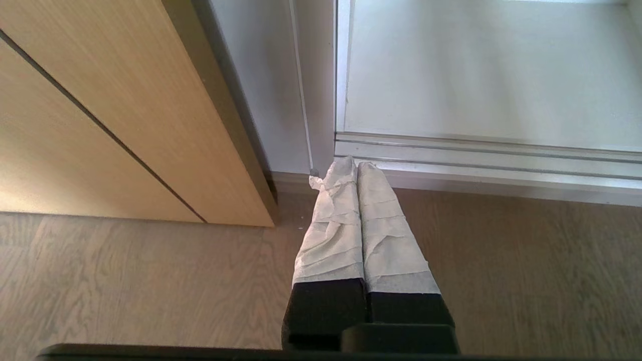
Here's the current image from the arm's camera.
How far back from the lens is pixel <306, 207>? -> 73.2 centimetres.
